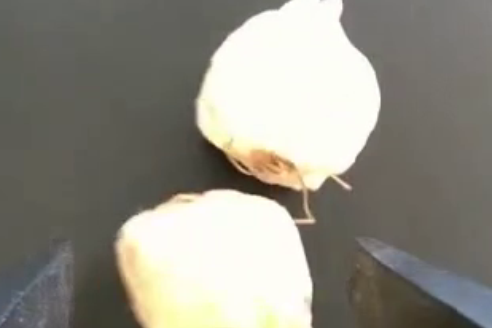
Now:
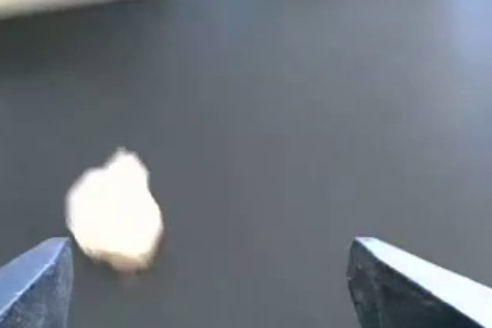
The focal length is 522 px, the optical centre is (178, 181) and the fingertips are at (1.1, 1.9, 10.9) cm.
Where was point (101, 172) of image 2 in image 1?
[269, 14]
